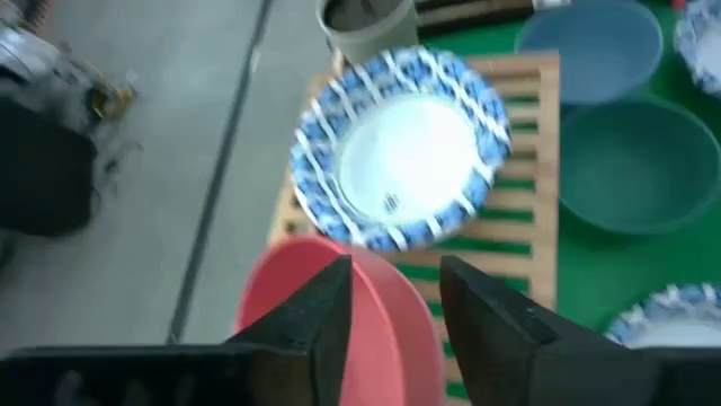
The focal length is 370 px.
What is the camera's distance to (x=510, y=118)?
1.034 feet

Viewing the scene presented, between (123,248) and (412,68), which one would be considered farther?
(123,248)

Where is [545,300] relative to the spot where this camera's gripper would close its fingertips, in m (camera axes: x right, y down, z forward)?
(0.121, 0.048, 0.151)

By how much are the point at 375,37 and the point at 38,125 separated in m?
2.273

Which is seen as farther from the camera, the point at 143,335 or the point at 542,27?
the point at 143,335

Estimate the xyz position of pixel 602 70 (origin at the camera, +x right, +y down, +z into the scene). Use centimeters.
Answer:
(29.9, -17.0, 45.2)

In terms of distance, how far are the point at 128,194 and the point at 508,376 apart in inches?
90.30

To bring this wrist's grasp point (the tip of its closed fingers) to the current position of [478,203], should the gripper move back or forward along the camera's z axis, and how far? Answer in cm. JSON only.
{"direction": "forward", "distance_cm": 14.3}

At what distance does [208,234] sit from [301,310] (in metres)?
1.753

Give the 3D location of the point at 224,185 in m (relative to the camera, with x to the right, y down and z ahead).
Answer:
(-0.664, -0.101, 1.743)

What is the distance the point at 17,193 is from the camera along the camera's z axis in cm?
170.1

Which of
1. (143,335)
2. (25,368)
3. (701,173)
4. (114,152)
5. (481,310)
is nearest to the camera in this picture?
(25,368)

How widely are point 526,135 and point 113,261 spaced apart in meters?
2.095

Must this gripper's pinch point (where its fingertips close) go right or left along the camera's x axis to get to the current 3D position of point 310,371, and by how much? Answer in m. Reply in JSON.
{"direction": "left", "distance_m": 0.018}

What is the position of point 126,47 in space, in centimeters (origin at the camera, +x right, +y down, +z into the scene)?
(-161.5, -108.1, 246.3)

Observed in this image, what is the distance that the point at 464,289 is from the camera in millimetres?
84

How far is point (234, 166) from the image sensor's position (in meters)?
1.761

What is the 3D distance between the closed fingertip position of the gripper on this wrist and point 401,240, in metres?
0.155

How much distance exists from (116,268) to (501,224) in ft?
6.690

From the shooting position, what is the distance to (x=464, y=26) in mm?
567

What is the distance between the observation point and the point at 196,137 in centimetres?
193.0

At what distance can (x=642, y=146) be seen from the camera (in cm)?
40.1

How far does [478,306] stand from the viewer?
7.8cm

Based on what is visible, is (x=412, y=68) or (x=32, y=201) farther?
(x=32, y=201)

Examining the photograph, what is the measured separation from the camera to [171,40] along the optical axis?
2313 mm

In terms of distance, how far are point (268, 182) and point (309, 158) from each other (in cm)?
138.6

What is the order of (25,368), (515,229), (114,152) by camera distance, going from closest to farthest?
1. (25,368)
2. (515,229)
3. (114,152)
